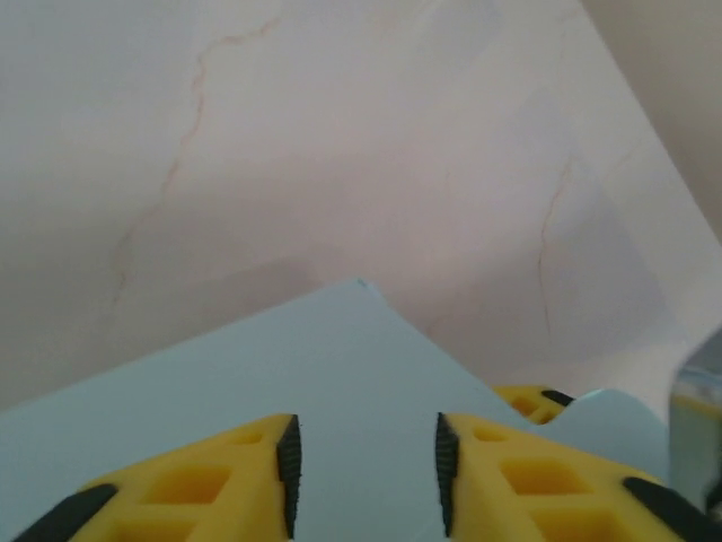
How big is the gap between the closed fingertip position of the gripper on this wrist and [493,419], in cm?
9.1

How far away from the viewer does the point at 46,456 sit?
160 mm

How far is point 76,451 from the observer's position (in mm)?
163

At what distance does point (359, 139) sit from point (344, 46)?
7.5 cm

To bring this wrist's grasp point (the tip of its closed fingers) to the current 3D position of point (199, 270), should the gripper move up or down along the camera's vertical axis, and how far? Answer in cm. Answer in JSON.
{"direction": "up", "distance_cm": 3.5}

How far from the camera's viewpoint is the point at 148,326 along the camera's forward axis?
0.639ft

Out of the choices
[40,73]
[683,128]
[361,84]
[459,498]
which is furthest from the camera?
[683,128]

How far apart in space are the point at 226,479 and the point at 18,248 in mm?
169

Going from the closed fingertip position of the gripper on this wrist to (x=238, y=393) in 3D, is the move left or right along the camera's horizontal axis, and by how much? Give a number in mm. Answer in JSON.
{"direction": "left", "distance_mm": 55}

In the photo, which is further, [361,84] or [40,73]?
[361,84]

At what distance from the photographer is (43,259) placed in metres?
0.185

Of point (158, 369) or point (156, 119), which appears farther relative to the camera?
point (156, 119)

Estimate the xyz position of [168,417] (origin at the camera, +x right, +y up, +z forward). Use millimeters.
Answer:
(-78, -59, 178)

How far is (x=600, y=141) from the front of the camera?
0.431 m

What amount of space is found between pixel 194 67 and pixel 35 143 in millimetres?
93

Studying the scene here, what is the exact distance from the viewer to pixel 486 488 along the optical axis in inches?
2.41

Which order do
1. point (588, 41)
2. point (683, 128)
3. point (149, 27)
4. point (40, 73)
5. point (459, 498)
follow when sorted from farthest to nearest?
1. point (683, 128)
2. point (588, 41)
3. point (149, 27)
4. point (40, 73)
5. point (459, 498)

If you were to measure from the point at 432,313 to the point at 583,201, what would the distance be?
20.8 centimetres

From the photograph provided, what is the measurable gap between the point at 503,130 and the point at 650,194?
197 mm

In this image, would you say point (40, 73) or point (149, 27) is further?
point (149, 27)

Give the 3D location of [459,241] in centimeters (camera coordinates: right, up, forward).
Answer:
(6.6, 2.0, 29.9)

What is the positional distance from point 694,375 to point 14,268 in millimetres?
227

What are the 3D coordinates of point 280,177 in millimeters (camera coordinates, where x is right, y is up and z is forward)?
(-46, 52, 250)

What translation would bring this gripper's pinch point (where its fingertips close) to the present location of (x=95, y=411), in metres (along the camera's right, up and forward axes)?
(-0.106, -0.020, 0.079)

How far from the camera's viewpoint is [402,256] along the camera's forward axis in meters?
0.272

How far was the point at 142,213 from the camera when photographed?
209mm

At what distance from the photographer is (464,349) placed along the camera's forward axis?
0.890ft
